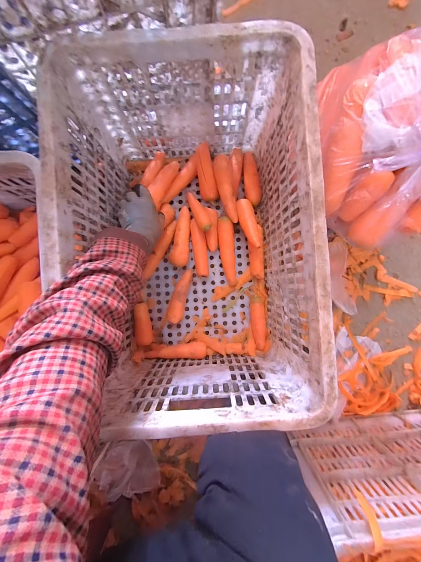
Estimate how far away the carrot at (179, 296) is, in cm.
53.2
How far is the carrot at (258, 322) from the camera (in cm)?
53.8
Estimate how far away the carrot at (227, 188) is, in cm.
50.4
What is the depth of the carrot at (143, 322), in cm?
53.1
